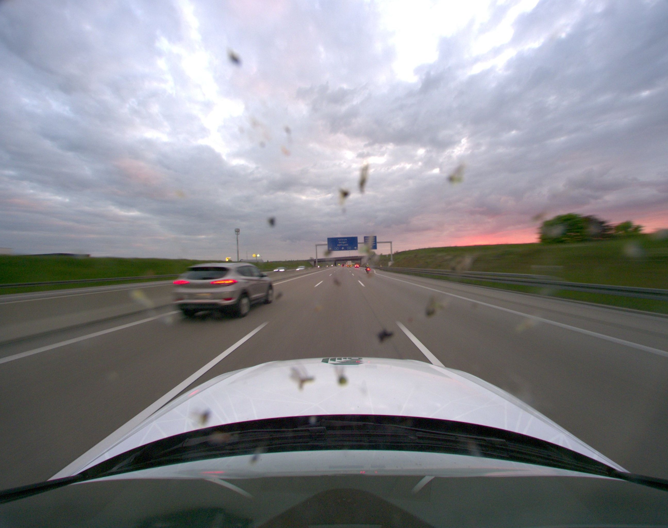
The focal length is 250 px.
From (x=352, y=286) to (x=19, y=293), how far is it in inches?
1022

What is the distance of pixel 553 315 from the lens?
23.4 feet

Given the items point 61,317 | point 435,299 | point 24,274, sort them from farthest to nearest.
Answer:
point 24,274 → point 435,299 → point 61,317

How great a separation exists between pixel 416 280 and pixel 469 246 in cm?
5528

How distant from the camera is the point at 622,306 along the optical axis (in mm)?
8031

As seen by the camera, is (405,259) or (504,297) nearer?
(504,297)

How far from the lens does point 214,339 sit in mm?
5251

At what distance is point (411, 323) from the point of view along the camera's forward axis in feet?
20.6

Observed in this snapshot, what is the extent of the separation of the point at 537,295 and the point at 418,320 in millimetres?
8194

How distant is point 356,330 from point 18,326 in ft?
23.9

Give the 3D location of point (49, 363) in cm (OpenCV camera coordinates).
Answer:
(-464, 160, 401)

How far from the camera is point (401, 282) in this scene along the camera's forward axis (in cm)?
2043

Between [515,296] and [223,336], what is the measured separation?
11764mm

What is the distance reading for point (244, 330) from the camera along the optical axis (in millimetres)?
5881

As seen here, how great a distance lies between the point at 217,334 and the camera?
558cm

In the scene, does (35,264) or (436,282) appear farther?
(35,264)

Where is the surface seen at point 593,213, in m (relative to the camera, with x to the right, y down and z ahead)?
(50.72, -9.54, 49.66)

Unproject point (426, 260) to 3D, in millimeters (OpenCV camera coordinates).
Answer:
(14935, -392, 42572)

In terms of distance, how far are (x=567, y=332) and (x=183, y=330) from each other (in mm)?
7840

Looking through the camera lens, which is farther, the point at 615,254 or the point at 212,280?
the point at 615,254

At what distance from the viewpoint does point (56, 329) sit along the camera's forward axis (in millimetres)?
5944

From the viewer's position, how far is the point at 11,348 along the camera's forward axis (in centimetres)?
480

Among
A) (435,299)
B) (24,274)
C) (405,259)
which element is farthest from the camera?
(405,259)
